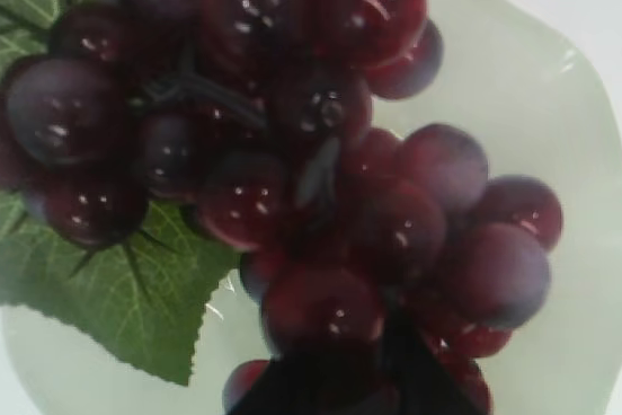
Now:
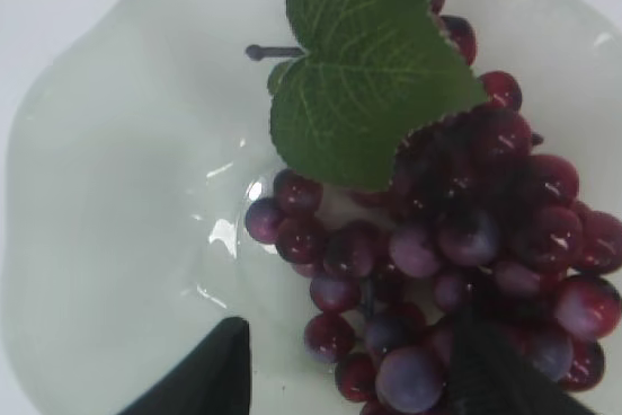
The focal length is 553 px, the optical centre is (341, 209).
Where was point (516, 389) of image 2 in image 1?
on the gripper
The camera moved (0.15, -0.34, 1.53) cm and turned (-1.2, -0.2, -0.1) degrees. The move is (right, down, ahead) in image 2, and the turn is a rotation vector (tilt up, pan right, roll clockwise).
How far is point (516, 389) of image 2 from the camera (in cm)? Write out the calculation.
In image 1: it moves with the camera, so can't triangulate
Depth: about 8.7 cm
